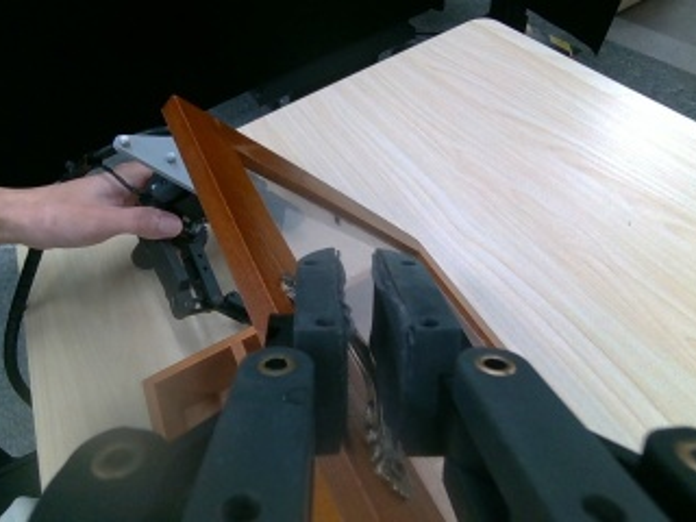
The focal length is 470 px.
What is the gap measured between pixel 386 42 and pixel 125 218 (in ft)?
4.553

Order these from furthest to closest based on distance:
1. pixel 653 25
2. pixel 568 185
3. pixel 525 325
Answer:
1. pixel 653 25
2. pixel 568 185
3. pixel 525 325

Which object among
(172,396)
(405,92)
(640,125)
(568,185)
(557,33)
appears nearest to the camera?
(172,396)

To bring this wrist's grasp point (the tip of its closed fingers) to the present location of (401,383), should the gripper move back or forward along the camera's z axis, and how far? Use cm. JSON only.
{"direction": "back", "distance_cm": 3.1}

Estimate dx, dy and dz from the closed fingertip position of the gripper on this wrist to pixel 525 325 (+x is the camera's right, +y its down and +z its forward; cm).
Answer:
(12.3, 3.9, 22.8)

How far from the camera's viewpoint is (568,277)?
0.359 metres

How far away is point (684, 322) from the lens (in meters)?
0.328

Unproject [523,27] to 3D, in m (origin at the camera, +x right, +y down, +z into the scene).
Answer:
(0.531, -0.714, 1.474)

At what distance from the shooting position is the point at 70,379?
0.358m

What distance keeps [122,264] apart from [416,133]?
1.016 feet

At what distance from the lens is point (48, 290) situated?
41.6cm

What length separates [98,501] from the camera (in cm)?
4.9

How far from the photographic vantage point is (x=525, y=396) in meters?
0.065

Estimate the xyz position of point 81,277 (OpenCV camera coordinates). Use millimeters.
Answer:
(-247, 15, 421)

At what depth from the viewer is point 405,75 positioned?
0.539 metres

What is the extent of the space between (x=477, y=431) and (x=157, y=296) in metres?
0.377

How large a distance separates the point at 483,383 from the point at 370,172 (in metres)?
0.398

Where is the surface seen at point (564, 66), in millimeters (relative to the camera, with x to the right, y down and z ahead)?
(225, -203, 507)

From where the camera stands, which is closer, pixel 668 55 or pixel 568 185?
pixel 568 185

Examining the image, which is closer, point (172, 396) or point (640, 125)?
point (172, 396)

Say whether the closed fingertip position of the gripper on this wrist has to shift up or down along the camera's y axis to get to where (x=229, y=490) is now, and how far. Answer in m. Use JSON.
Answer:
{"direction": "down", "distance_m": 0.018}

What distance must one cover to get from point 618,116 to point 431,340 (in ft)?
1.524

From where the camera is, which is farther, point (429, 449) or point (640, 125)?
point (640, 125)

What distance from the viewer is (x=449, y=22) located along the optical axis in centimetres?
168.1

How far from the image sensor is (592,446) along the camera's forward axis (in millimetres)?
57

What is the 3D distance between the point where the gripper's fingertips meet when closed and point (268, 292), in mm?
22

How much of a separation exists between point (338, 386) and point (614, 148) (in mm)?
435
